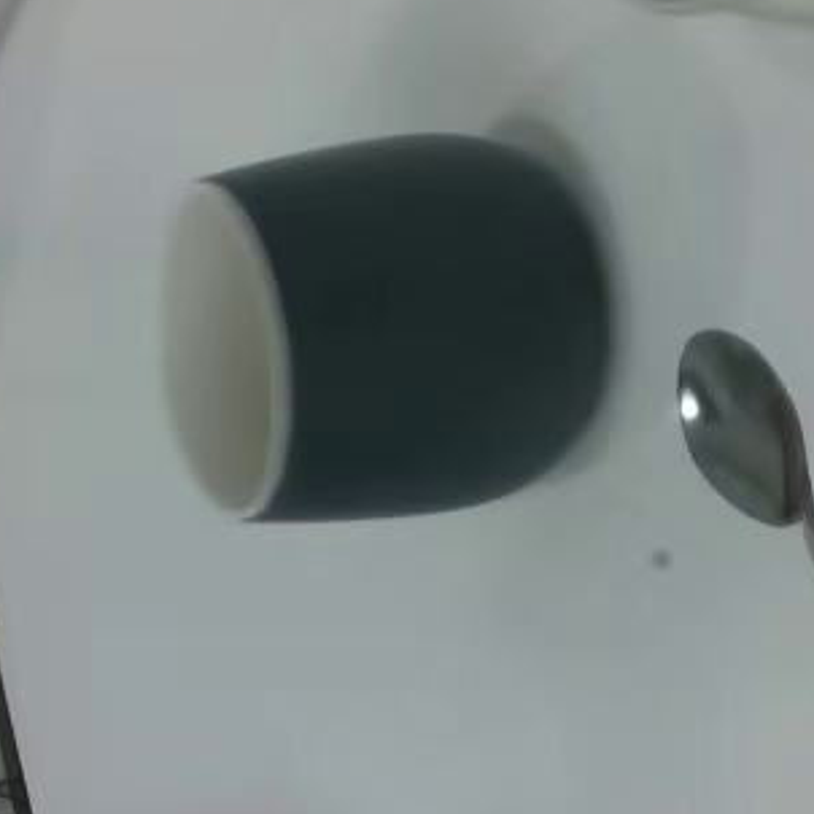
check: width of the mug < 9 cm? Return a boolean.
False
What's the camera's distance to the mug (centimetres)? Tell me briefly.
Around 36.1 cm.
